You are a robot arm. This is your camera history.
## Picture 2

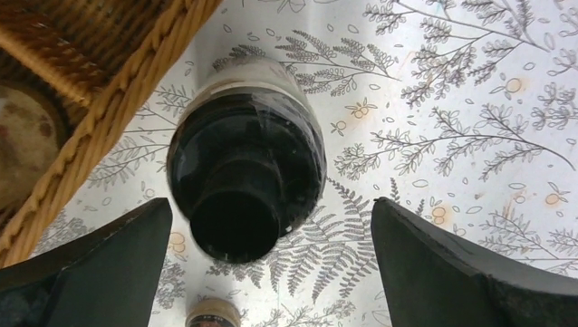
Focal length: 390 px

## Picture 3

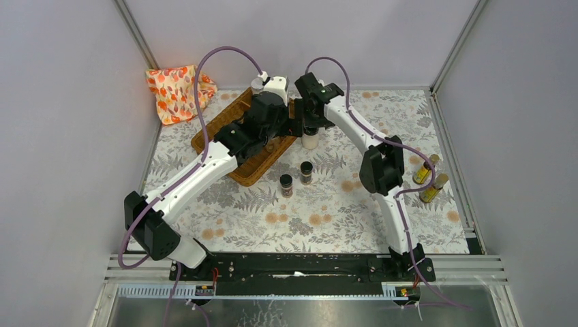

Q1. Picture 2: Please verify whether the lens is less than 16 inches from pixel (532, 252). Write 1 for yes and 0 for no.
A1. 1

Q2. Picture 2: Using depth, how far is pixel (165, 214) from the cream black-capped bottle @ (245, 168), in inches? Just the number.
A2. 1.9

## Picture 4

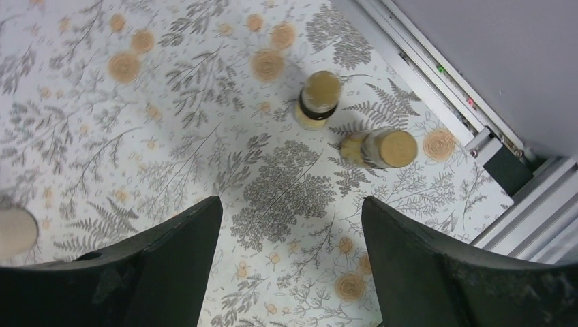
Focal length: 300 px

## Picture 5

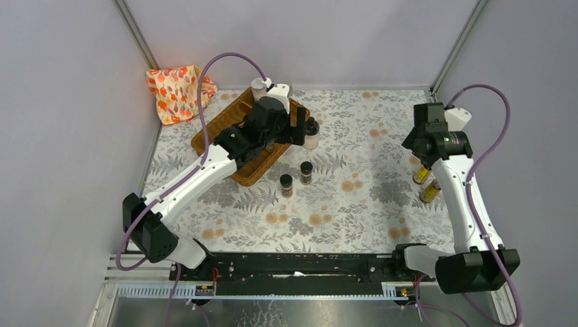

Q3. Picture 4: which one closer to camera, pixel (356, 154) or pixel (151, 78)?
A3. pixel (356, 154)

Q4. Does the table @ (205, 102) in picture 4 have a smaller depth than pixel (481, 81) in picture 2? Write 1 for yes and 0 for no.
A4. 0

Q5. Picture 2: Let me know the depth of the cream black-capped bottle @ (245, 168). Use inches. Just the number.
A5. 4.3

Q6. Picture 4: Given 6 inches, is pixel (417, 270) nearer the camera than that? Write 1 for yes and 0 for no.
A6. 1

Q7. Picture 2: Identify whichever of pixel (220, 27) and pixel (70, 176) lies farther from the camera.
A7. pixel (220, 27)

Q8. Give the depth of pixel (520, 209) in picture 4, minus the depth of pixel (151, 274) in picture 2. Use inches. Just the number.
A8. 9.9

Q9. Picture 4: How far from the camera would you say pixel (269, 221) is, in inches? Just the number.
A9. 15.0

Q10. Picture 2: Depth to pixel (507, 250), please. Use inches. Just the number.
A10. 11.4

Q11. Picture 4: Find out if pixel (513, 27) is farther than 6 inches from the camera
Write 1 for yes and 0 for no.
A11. 1

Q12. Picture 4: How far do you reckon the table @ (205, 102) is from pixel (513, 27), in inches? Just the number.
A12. 13.6

